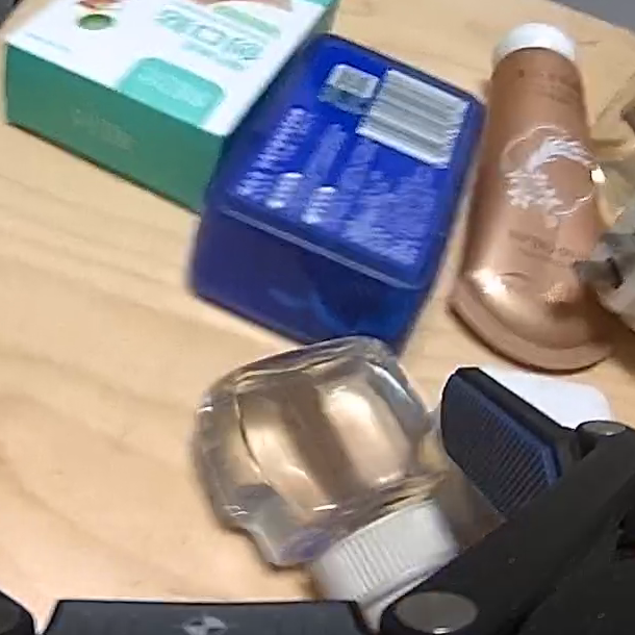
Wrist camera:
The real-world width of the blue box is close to 6cm.
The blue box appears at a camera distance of 18cm.
